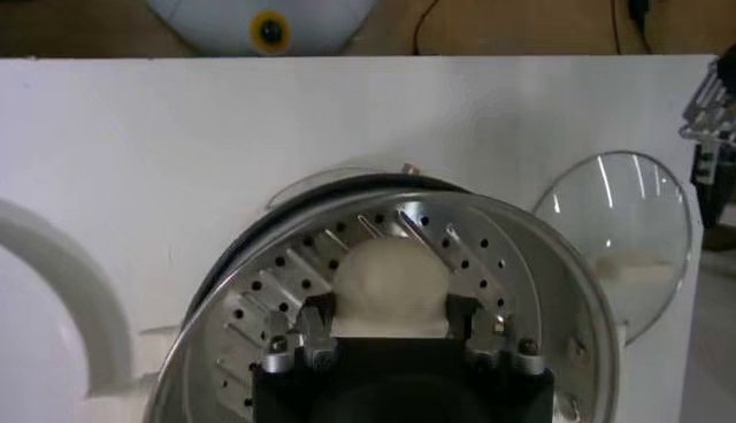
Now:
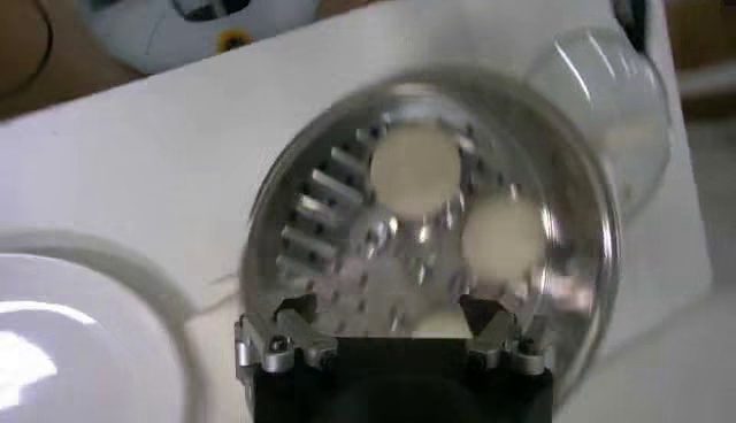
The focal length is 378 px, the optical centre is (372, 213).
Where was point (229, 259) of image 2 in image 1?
[182, 278]
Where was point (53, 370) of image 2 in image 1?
out of view
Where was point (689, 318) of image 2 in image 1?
out of view
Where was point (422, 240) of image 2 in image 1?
hidden
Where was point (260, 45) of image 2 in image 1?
[288, 61]
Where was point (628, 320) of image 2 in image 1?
out of view
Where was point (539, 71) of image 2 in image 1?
[571, 176]
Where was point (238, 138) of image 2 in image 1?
[232, 153]
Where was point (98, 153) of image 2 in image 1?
[69, 125]
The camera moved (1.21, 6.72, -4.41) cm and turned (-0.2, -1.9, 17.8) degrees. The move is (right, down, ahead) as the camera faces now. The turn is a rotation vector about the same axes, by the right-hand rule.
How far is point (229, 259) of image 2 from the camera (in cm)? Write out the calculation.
Match in image 1: (182, 278)
Lens distortion: small
With the camera's turn undone = (182, 278) rotated by (0.2, 1.9, -17.8) degrees = (226, 328)
Disparity in y = 328 - 259 = 69 px
Pixels from centre = 328 - 213 = 115 px
Depth = (focal length × move down - pixels from centre × move ahead) / disparity = (378 × 6.72 - 115 × (-4.41)) / 69 = (2540.16 - (-507.15)) / 69 = 3047.31 / 69 = 44.2 cm
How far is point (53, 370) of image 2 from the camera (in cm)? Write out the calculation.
Match in image 1: out of view, so can't triangulate
Estimated depth ≈ 39.7 cm
